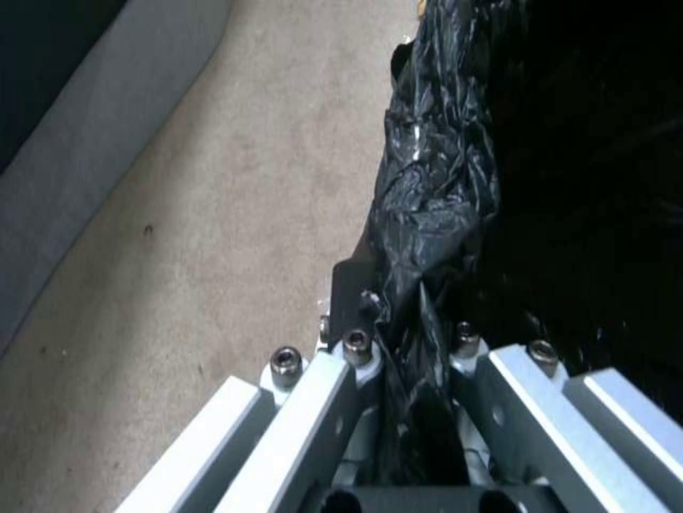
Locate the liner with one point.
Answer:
(435,178)

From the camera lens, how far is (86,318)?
1.896 ft

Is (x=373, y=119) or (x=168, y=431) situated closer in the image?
(x=168, y=431)

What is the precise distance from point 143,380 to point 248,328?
165 mm

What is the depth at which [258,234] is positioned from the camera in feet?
1.92

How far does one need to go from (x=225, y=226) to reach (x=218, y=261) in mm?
56

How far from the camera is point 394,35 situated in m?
0.75

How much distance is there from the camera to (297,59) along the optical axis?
0.77 m

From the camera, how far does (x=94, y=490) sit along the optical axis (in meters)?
0.46

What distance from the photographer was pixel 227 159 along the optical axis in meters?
0.68

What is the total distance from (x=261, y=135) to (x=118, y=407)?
426mm

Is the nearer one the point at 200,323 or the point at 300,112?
the point at 200,323

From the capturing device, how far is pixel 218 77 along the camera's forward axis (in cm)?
79.5

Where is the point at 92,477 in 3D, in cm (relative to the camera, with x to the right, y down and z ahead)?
(-33.0, 21.7, 46.6)

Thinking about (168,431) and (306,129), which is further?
(306,129)

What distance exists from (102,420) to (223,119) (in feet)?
1.52

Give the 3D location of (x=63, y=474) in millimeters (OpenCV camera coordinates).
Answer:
(-377, 218, 476)

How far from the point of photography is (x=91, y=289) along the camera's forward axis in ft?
1.98
